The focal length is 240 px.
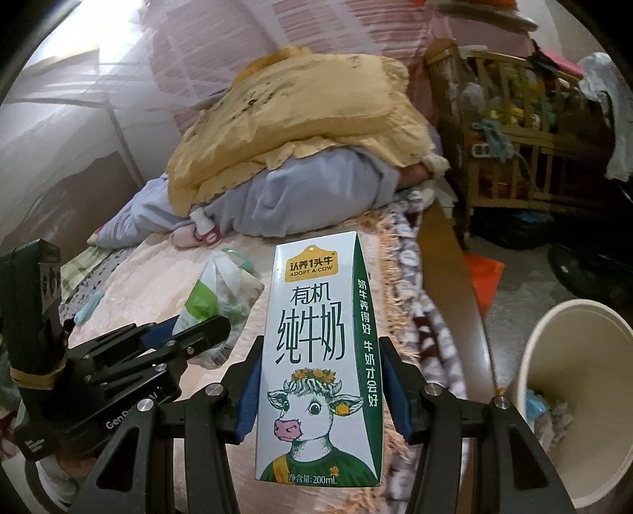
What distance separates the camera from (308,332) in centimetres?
10.2

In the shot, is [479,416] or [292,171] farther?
[292,171]

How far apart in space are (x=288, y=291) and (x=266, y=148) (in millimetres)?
398

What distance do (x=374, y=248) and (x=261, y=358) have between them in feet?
0.887

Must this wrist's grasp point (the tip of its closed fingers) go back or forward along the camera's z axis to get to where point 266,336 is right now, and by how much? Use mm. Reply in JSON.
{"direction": "back", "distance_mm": 22}

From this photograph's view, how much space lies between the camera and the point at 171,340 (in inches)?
4.96

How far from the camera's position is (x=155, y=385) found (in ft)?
0.275

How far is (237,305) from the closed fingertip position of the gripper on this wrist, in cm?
7.3

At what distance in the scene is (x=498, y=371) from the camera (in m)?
0.548

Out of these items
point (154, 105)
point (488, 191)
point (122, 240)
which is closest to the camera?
point (154, 105)

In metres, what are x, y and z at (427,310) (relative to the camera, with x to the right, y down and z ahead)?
(0.119, 0.032, 0.248)

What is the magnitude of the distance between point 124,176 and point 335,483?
238.4cm

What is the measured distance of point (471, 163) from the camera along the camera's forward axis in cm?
68.1

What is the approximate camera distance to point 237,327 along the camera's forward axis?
0.578ft

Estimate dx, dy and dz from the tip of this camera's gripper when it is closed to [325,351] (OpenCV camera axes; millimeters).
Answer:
(1, -8, -35)

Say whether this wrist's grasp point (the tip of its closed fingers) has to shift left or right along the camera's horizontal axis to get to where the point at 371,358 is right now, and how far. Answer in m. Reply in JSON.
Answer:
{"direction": "right", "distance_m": 0.019}

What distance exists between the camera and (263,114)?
14.90 inches

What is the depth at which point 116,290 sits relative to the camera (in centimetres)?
61.6

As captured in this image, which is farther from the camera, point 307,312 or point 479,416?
point 307,312

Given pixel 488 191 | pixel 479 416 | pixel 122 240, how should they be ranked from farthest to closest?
pixel 122 240 → pixel 488 191 → pixel 479 416

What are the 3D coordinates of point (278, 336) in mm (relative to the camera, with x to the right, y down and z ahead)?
(-18, 25, 105)

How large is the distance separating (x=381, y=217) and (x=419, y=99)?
1167mm

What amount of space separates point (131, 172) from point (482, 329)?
2.479 metres

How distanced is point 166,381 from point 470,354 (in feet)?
0.838

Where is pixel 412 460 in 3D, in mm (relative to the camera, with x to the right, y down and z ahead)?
(76, 145, 146)

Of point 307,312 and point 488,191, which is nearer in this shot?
point 307,312

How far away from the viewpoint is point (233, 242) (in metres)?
0.536
